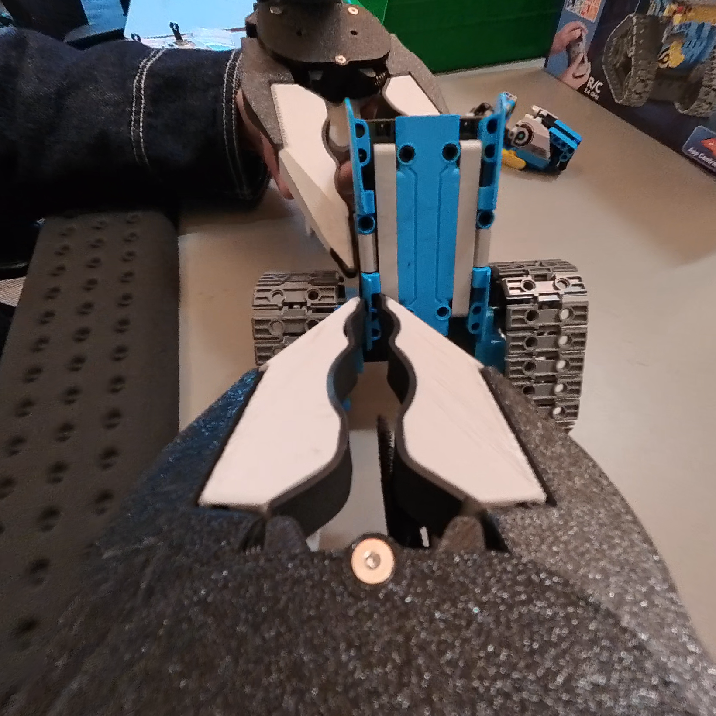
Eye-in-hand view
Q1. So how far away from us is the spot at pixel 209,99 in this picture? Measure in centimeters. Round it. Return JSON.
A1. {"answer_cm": 25}

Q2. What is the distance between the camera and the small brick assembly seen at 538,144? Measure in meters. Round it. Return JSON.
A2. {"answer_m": 0.30}

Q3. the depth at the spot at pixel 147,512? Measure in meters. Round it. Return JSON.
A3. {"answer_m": 0.07}

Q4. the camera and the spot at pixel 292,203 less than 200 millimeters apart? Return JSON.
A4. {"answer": false}

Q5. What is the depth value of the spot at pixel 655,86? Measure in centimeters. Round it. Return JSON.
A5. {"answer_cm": 33}

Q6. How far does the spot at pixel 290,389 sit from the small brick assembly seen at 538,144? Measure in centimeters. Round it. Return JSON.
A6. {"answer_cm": 35}

